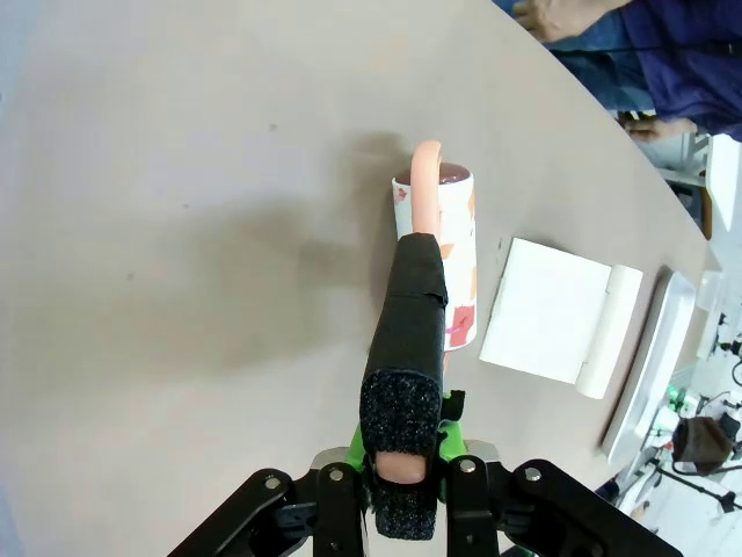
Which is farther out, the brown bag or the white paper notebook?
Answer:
the brown bag
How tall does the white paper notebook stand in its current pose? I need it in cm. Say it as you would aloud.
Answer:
nine centimetres
